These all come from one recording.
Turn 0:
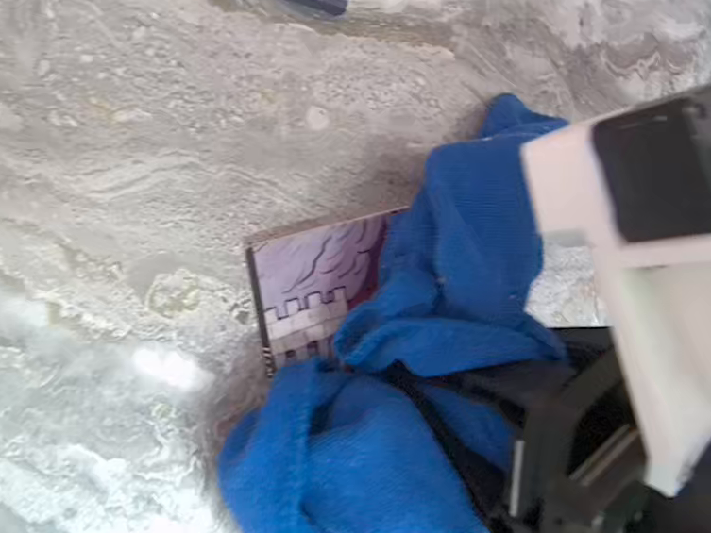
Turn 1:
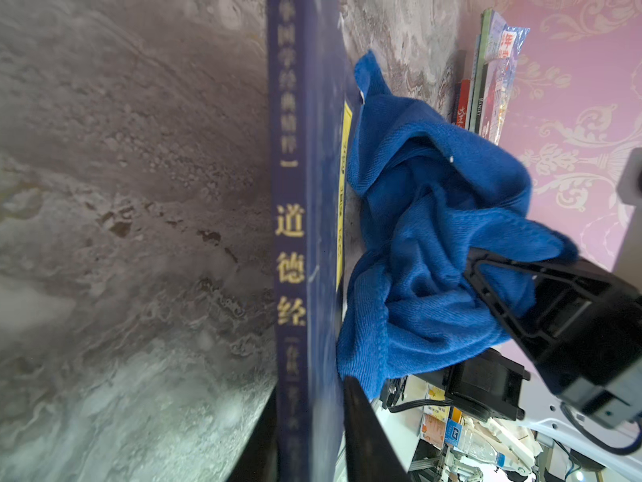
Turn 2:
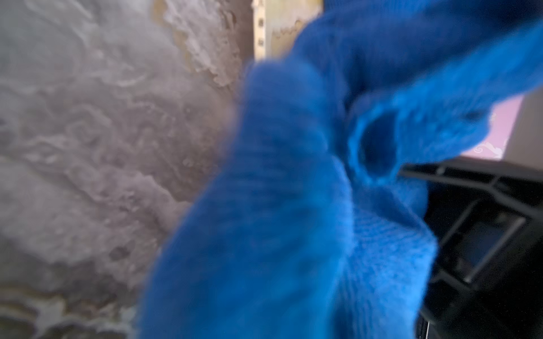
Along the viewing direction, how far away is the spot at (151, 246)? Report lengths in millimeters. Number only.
61
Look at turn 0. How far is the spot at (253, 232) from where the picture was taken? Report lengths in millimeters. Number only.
253
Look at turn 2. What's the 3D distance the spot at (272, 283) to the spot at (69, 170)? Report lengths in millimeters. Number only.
57
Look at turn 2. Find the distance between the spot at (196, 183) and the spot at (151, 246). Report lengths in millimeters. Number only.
23
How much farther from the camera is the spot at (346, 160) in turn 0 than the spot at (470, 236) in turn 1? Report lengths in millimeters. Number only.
116
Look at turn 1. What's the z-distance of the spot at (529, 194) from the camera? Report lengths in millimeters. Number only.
163
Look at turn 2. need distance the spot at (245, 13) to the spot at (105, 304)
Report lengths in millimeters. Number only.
101
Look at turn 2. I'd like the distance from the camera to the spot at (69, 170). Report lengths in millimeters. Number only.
46
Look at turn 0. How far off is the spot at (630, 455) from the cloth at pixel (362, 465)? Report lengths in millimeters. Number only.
88
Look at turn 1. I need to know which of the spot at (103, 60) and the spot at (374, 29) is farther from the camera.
spot at (374, 29)
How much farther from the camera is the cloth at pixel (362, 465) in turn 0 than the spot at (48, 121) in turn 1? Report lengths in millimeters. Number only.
167
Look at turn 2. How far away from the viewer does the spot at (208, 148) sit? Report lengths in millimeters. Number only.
70
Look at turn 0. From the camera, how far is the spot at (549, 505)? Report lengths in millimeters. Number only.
185
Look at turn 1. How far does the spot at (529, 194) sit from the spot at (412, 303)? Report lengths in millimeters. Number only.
93
